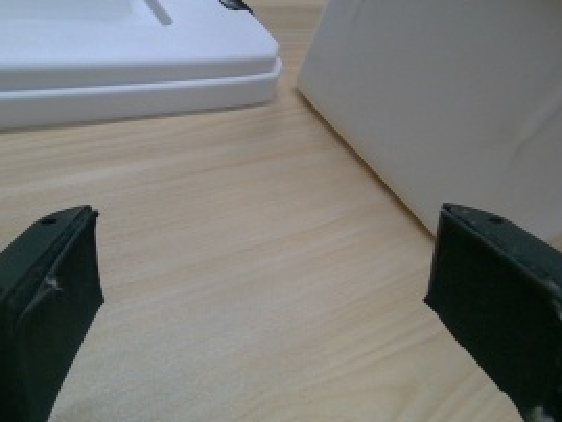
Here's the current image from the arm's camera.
* **range offset pixel column 514, row 195 behind pixel column 303, row 358:** 36 mm
* **the light wooden table located at column 218, row 235 range from camera:** 196 mm
* **distance between pixel column 379, row 326 and pixel column 410, row 295:** 28 mm
